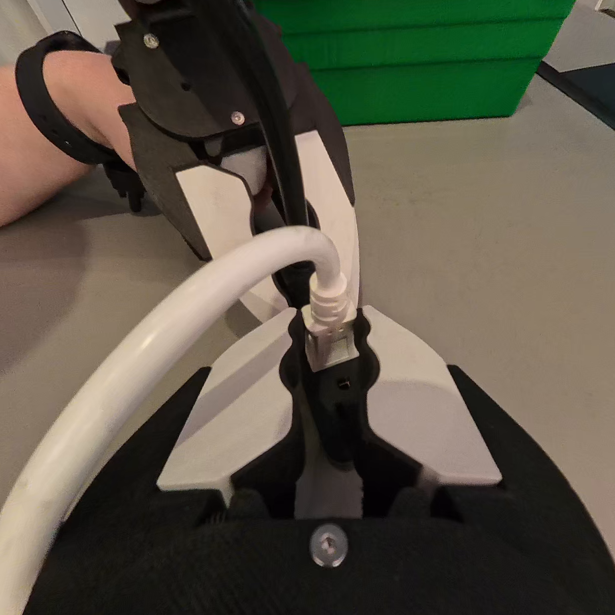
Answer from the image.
### What's the distance from my viewpoint to the green plastic bin at pixel (407,42), in mm? Roughly is fine.
approx. 261 mm

### Need depth of the grey tabletop at pixel (531,269) from the camera. (Unit: mm) Roughly is fine.
approx. 211 mm

### Find the distance between the black wristband at pixel (46,99) and the camera. (Unit: mm) Roughly is fine.
approx. 206 mm

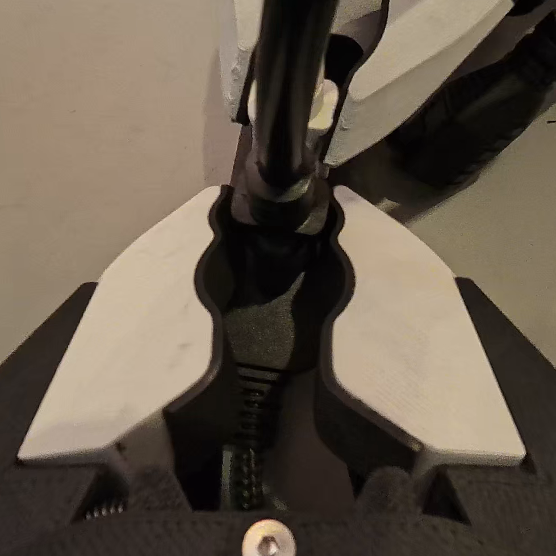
### What's the distance from my viewpoint to pixel (161,183), in mm? Roughly is fine.
approx. 175 mm

### Need depth of pixel (548,379) from the camera. (Unit: mm) Roughly is fine.
approx. 75 mm

### Find the distance between pixel (554,458) and the camera. (Unit: mm) Roughly is fine.
approx. 65 mm

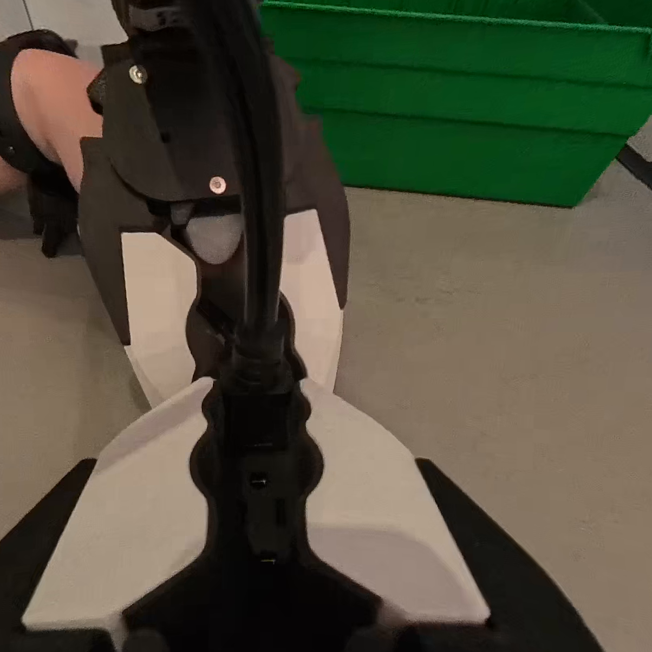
### What's the distance from my viewpoint to pixel (84,367), in mm? Roughly is fine.
approx. 200 mm

### Need depth of pixel (38,256) from the camera. (Unit: mm) Roughly is fine.
approx. 254 mm

### Find the distance between pixel (293,319) and the camera. (Unit: mm) Roughly is fine.
approx. 176 mm

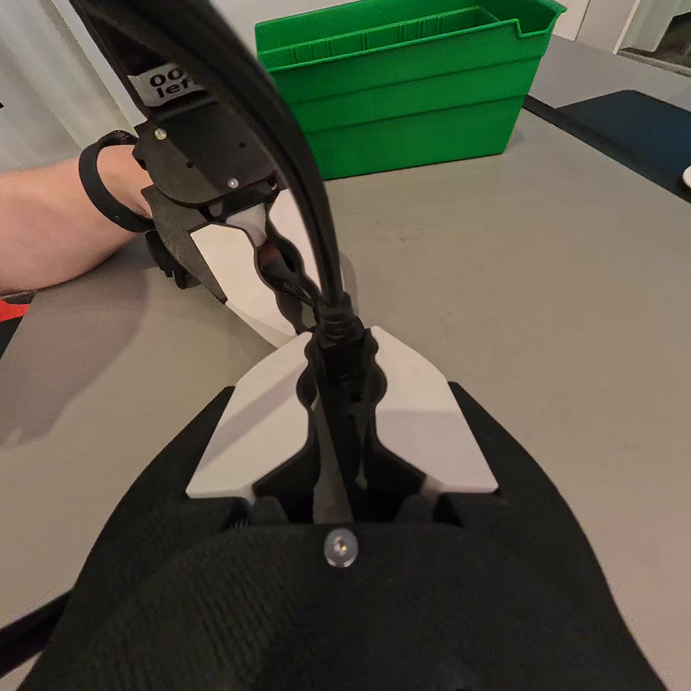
### What's the distance from my viewpoint to the desk at pixel (523,299), in mm? Roughly is fine.
approx. 204 mm

### Need depth of the black wristband at pixel (98,185) from the camera. (Unit: mm) Roughly is fine.
approx. 220 mm

### Find the distance between the green bin at pixel (411,104) and the camera. (Unit: mm) Roughly is fine.
approx. 266 mm

